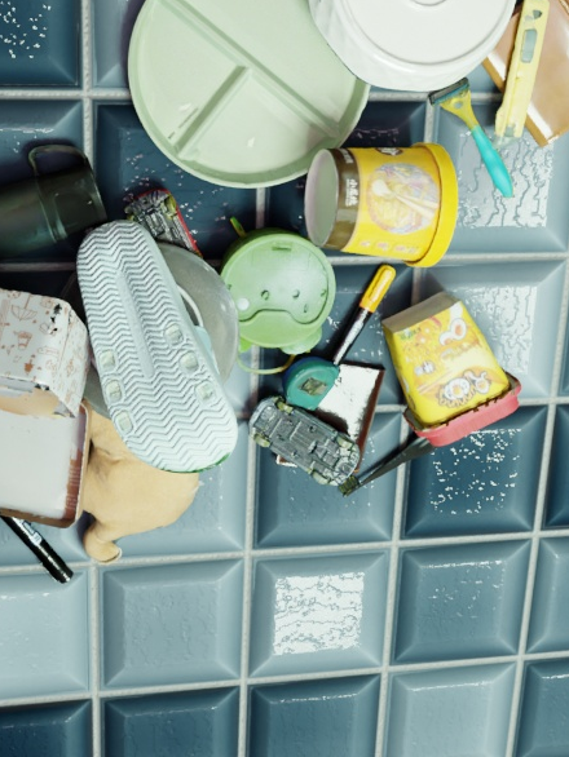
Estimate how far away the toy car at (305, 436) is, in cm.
122.1
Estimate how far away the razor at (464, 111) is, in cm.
117.0
